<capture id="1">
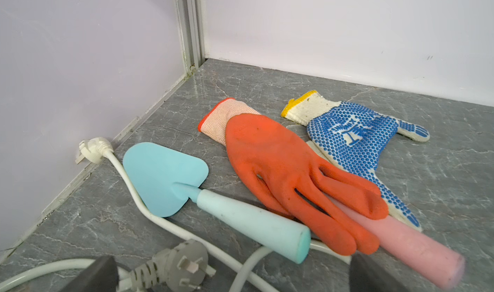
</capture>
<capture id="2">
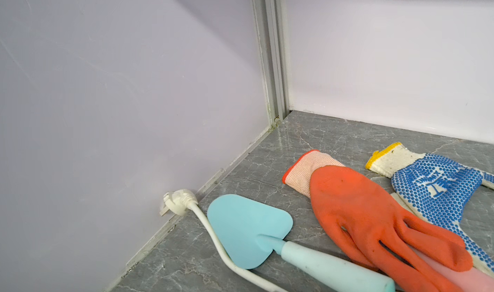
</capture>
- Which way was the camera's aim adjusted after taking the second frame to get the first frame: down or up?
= down
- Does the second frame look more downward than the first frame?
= no
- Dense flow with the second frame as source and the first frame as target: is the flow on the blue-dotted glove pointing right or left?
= left
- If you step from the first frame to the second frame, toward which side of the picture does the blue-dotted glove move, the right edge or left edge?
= right edge
